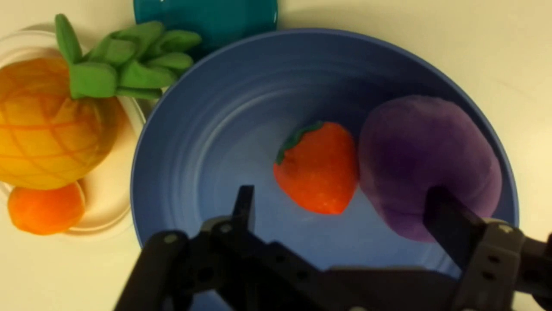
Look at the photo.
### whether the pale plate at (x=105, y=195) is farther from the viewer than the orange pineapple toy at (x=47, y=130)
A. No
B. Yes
B.

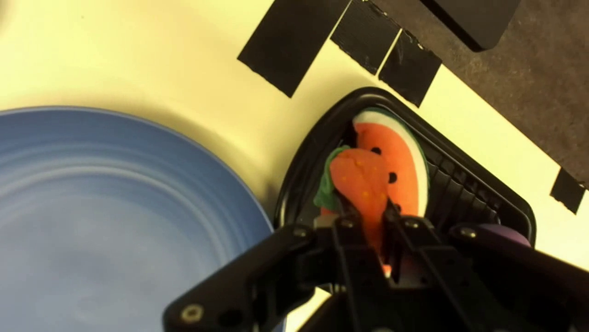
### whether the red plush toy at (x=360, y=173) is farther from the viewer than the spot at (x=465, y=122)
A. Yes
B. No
B.

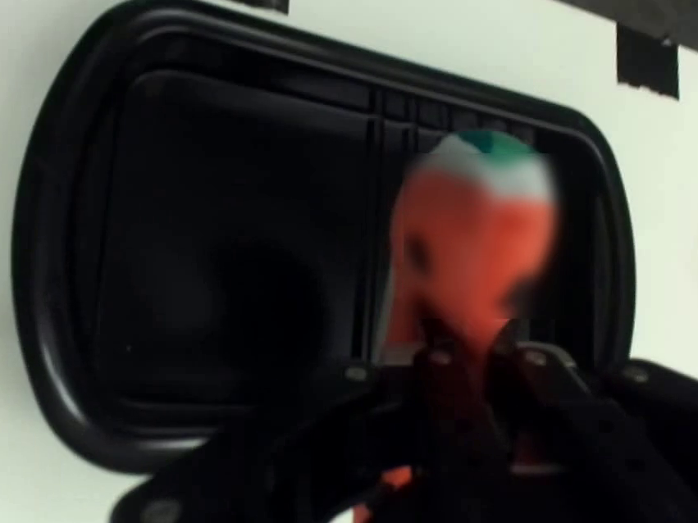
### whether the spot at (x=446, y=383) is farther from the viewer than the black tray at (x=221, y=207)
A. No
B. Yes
A.

